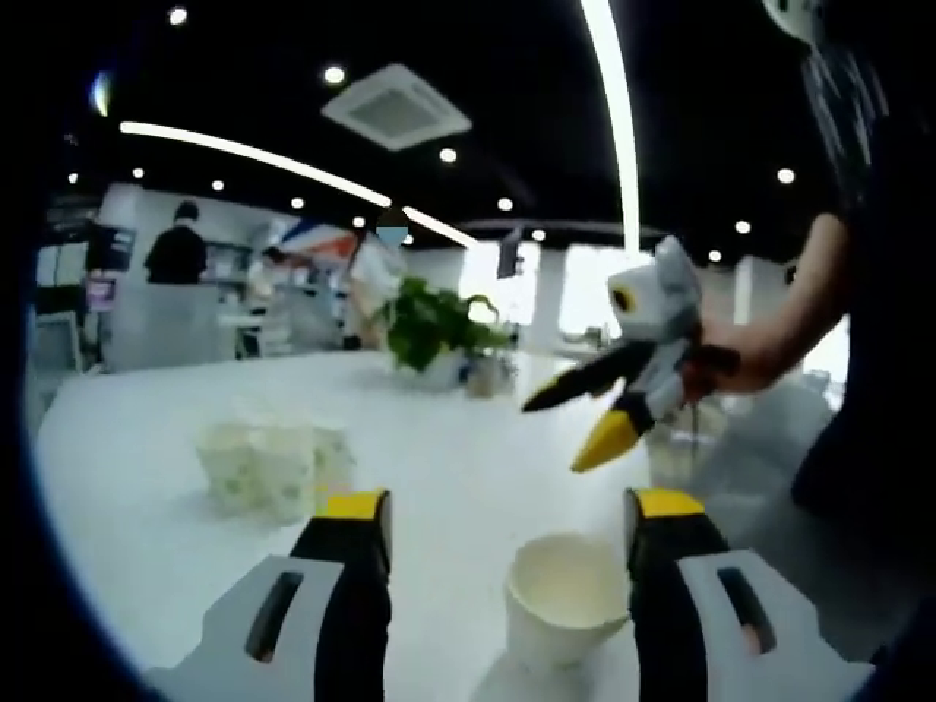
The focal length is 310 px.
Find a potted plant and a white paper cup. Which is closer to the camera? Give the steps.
Potted plant: at (433, 335), depth ≈ 77.9 cm
White paper cup: at (566, 578), depth ≈ 13.7 cm
Compare the depths: 13.7 < 77.9
Closer: white paper cup
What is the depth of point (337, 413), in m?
0.556
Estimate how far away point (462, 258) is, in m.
5.510
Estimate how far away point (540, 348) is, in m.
5.299
